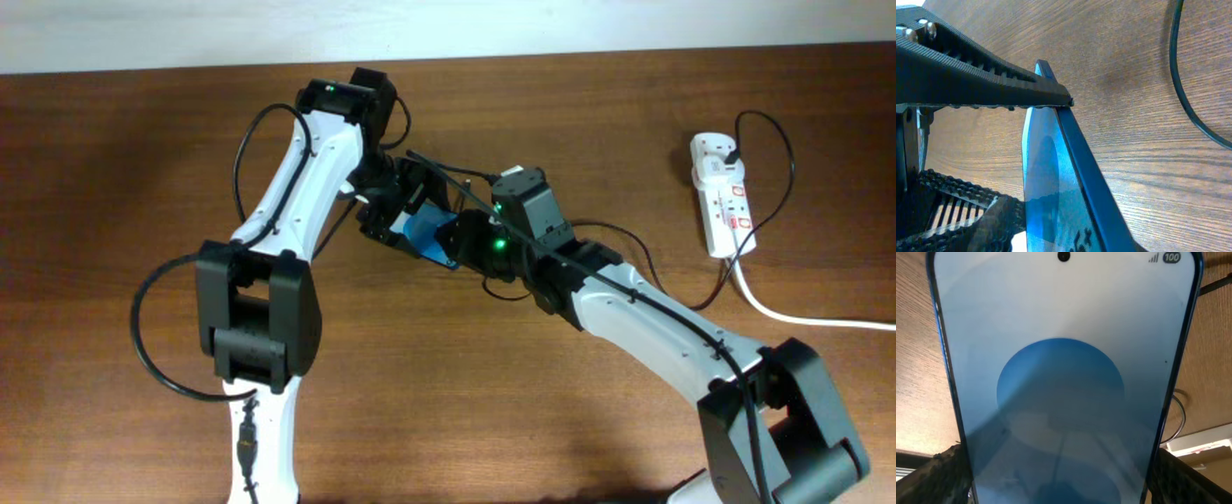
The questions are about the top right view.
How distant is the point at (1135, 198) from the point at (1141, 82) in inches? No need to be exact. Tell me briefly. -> Approximately 4 inches.
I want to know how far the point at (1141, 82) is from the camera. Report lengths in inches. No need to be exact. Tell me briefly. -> The depth is 7 inches.
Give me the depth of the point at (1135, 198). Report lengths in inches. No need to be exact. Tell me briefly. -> I'd estimate 8 inches.
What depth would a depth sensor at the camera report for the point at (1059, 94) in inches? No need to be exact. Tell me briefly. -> It's 4 inches away.
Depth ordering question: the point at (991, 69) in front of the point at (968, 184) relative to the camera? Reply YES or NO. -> YES
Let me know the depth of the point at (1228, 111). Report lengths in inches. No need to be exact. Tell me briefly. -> It's 6 inches away.
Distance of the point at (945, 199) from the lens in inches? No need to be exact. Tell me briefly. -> The camera is 5 inches from the point at (945, 199).
